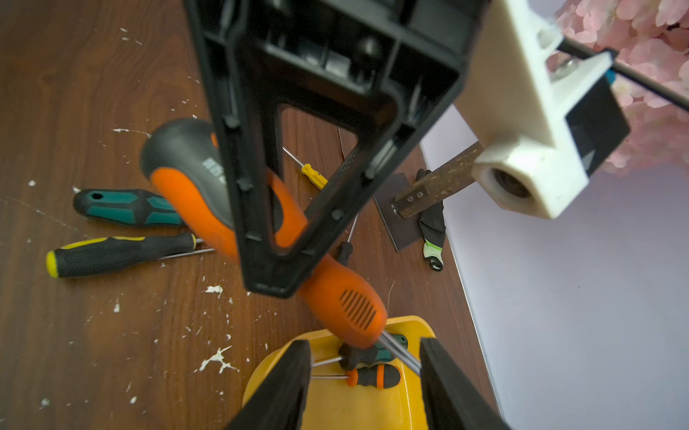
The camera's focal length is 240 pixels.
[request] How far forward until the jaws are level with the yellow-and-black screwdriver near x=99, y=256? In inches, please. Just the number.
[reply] 3.5
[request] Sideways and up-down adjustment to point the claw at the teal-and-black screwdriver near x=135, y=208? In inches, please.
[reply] 7.7 left / 0.0 up
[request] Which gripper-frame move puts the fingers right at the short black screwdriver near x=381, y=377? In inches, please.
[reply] 1.2 right / 8.1 down / 4.7 forward
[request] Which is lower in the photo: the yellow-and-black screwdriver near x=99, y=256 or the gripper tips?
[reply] the gripper tips
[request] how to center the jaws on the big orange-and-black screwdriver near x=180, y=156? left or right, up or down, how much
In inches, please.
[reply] 1.9 left / 2.8 up
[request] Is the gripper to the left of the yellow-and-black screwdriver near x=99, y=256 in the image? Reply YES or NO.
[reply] NO
